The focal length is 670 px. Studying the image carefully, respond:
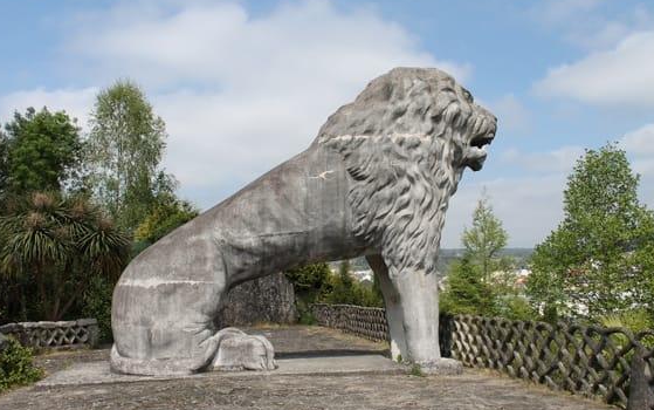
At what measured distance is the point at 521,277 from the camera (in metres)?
19.0

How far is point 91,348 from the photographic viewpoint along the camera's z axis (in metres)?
14.6

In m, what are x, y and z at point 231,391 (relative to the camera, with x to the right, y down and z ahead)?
(-1.03, 2.00, 7.21)

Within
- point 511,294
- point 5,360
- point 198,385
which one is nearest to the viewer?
point 198,385

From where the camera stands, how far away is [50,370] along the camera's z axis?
34.8ft

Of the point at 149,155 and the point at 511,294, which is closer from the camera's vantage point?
the point at 511,294

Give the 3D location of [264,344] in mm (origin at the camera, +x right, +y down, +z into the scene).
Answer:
(-809, 1823, 8772)

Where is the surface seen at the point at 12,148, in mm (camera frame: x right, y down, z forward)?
(-13800, -2489, 29386)

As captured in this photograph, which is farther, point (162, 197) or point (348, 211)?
point (162, 197)

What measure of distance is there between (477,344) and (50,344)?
30.4 feet

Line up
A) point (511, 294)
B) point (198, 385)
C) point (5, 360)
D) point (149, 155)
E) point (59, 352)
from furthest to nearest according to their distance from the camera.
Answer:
point (149, 155), point (511, 294), point (59, 352), point (5, 360), point (198, 385)

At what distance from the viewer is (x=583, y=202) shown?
14.3 meters

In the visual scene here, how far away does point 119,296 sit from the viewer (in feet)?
27.9

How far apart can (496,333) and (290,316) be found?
14744 mm

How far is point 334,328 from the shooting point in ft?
67.3

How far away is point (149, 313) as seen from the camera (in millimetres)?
8330

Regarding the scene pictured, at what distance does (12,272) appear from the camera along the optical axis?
1460 cm

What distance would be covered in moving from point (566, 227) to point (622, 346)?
7972 mm

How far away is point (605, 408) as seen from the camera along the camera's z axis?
6499mm

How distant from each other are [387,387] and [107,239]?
967cm

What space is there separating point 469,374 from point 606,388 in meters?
2.37

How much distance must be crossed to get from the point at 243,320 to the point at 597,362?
16.6 meters

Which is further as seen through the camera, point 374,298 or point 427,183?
point 374,298
